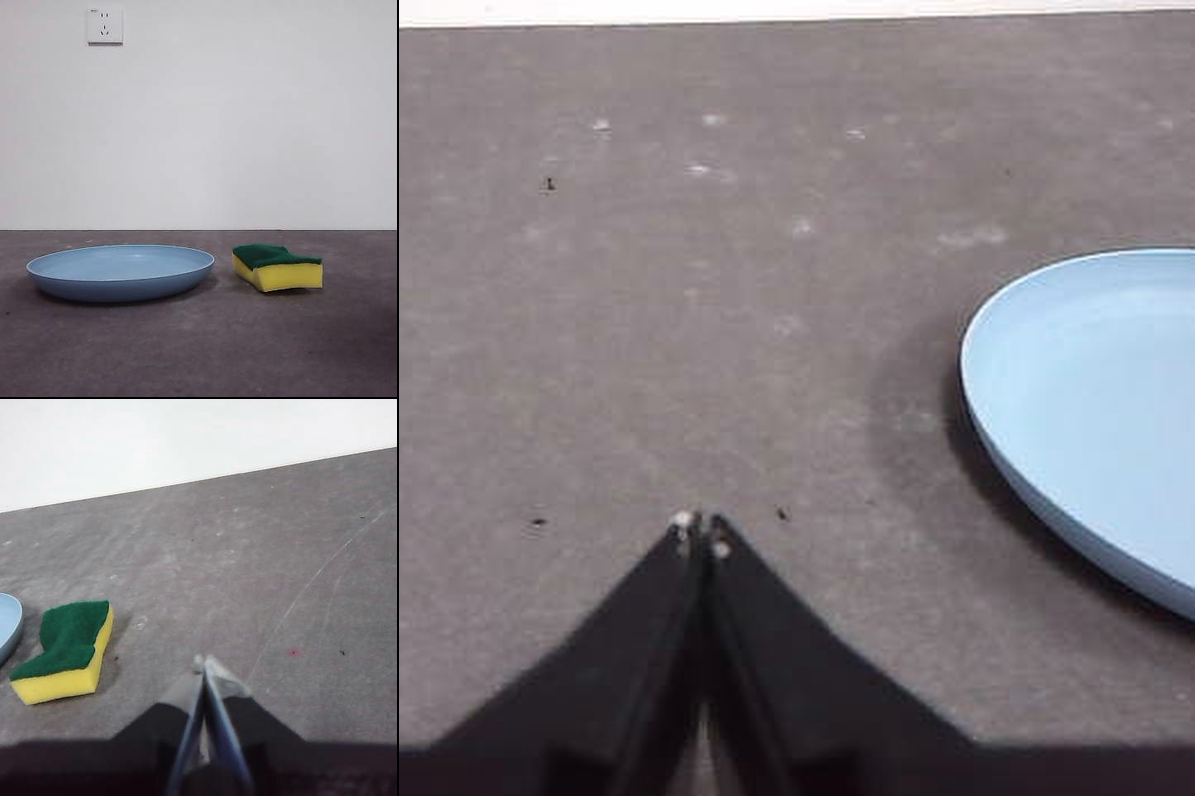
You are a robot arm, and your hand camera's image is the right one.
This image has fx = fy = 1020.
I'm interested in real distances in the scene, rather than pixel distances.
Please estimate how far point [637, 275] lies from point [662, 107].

0.201 m

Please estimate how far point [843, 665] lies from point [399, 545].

0.228 m

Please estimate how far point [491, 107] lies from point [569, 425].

0.313 m

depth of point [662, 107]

0.589 m

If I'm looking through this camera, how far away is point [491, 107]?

0.575 m

